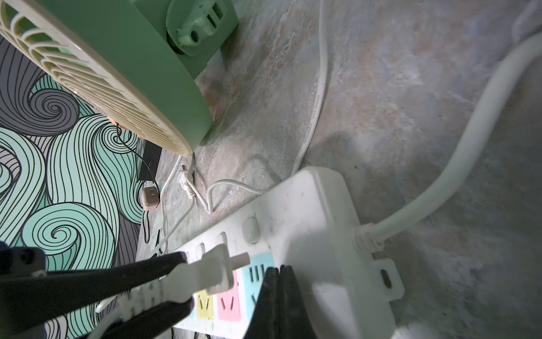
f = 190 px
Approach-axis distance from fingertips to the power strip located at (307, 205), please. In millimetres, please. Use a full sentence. The approach depth from the fingertips to the power strip located at (307, 205) is about 9 millimetres.
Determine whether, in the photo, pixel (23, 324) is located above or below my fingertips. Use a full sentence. Pixel (23, 324) appears below the fingertips in the photo.
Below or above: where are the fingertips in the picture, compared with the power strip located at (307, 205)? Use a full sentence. The fingertips appear below the power strip located at (307, 205) in the picture.
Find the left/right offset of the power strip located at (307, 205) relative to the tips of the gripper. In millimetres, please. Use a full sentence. The lateral move that lines the hand up with the power strip located at (307, 205) is 14 millimetres to the right.
